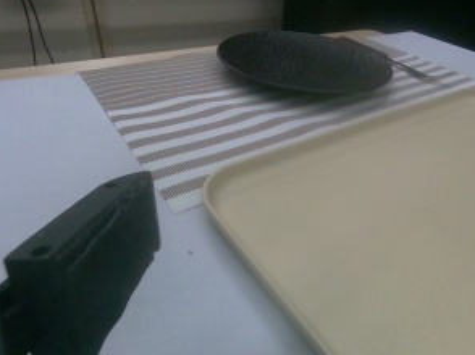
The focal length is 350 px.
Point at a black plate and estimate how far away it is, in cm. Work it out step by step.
Position in the image: (296, 60)
Edges: (217, 50), (391, 74)
Size in pixels = sqrt((391 - 217)**2 + (74 - 50)**2) = 176 px
Actual size ~ 20.5 cm
Depth = focal length * actual size / size in pixels = 350 * 20.5 / 176 = 40.8 cm
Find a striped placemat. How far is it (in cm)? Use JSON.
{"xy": [196, 118], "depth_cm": 31.7}
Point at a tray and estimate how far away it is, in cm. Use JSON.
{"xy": [351, 213], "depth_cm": 22.8}
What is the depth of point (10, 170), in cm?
23.5
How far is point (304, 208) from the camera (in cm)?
22.7
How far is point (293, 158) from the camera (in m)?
0.271
